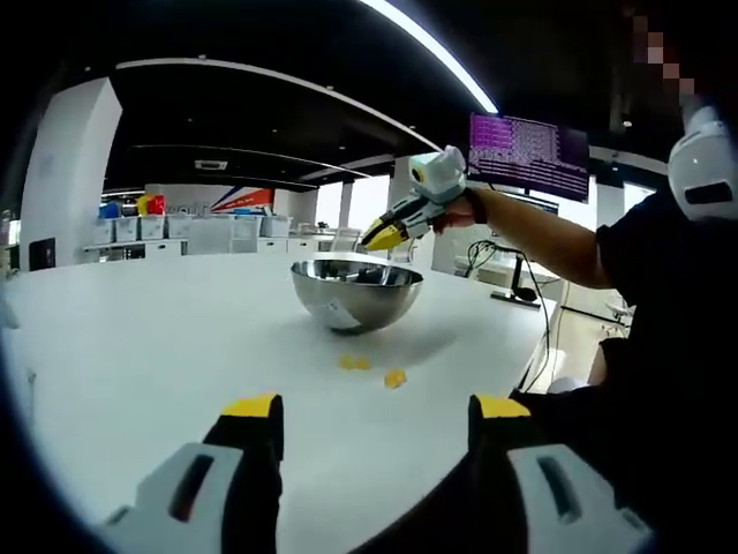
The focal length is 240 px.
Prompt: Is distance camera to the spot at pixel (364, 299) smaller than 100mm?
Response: no

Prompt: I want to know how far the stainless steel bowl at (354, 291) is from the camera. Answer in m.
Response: about 0.275m

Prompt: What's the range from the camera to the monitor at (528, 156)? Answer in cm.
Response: about 83.4cm

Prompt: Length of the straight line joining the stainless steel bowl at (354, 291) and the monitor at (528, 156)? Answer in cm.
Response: about 106.9cm

